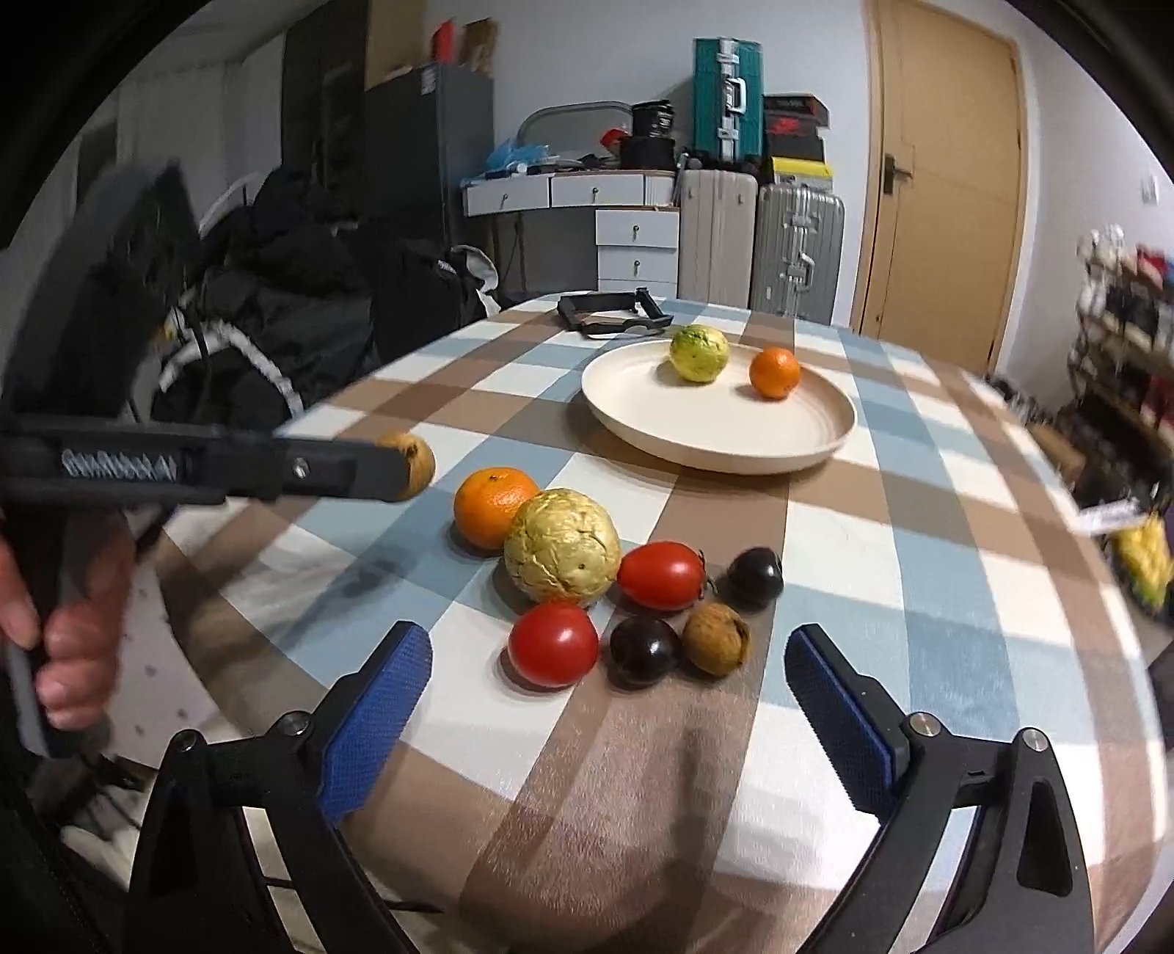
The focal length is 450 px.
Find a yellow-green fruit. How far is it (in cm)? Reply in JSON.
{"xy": [564, 555], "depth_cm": 15.7}
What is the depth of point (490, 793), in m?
0.12
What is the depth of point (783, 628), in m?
0.17
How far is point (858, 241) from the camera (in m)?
1.75
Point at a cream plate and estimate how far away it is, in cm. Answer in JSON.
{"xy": [719, 425], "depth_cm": 30.3}
